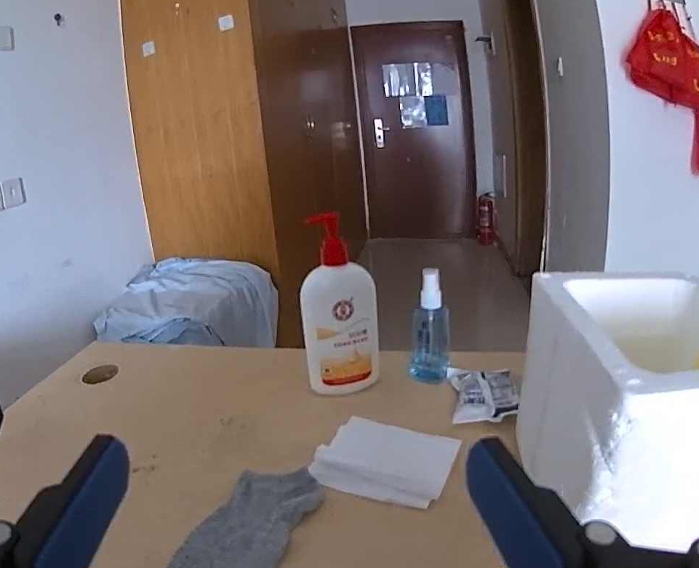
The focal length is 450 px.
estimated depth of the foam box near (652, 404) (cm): 18.0
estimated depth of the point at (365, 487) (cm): 34.2
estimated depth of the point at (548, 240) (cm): 216.9
